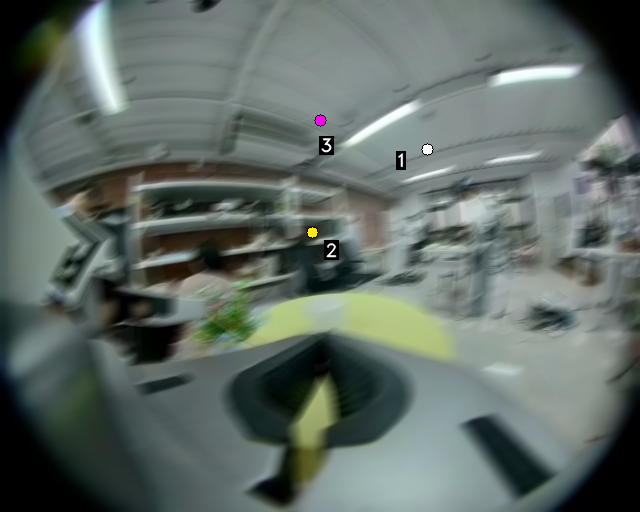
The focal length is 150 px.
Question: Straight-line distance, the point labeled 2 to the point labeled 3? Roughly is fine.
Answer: 2.3 m.

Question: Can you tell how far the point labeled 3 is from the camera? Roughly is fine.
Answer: 2.1 m.

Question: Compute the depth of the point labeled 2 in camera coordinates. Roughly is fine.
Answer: 3.5 m.

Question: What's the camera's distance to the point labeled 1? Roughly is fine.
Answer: 3.0 m.

